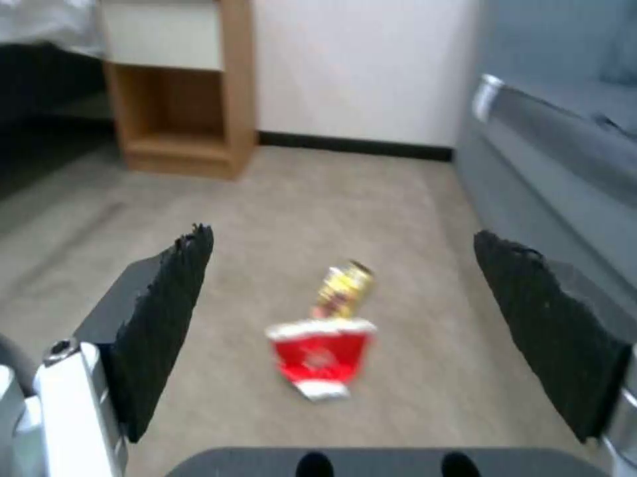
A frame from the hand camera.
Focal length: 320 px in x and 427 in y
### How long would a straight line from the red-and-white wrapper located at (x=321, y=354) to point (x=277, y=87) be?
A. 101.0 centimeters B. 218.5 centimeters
A

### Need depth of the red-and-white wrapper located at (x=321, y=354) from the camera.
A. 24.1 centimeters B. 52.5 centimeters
B

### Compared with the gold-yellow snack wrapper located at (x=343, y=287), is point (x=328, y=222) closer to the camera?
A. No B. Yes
A

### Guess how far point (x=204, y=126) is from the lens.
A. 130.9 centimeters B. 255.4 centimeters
A

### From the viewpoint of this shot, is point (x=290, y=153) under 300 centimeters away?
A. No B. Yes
B

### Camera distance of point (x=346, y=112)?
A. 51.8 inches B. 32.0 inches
A

